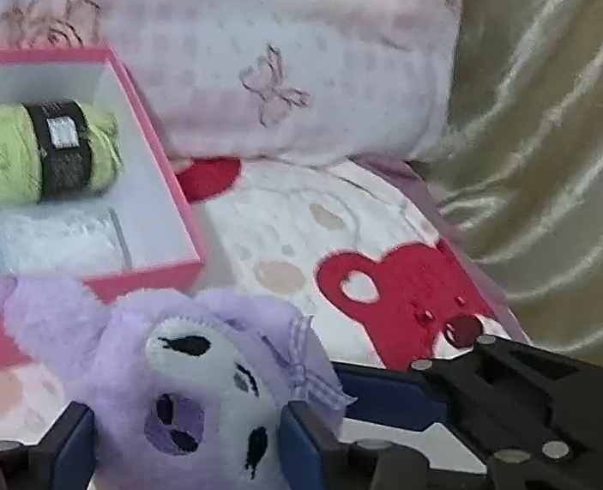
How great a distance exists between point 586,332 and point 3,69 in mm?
797

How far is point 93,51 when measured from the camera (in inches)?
18.15

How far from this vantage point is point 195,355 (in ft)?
0.48

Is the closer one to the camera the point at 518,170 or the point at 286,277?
the point at 286,277

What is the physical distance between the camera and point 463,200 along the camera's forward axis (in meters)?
1.01

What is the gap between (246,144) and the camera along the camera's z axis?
0.60 meters

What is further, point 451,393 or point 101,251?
point 101,251

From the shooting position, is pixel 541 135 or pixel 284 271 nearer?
pixel 284 271

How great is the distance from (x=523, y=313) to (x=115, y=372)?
34.21 inches

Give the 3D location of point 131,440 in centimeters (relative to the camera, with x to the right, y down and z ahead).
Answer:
(-3.7, 4.4, 13.7)

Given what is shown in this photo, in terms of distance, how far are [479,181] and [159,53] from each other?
26.11 inches

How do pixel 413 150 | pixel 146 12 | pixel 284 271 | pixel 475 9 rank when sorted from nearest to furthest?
pixel 146 12
pixel 284 271
pixel 413 150
pixel 475 9

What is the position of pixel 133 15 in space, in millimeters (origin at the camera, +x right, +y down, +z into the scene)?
(-132, -190, 489)

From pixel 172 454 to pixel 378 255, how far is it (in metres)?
0.49

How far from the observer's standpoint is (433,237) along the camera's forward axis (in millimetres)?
664

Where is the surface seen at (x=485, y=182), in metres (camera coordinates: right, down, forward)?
(0.305, -0.102, 1.024)

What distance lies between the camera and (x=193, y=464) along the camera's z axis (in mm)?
137

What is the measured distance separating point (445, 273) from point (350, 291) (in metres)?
0.12

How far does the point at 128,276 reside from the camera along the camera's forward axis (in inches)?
14.26

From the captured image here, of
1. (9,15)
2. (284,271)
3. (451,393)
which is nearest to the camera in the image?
(451,393)

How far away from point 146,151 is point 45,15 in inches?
5.52

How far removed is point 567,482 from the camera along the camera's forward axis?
3.43 inches

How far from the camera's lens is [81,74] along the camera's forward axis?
47.1cm
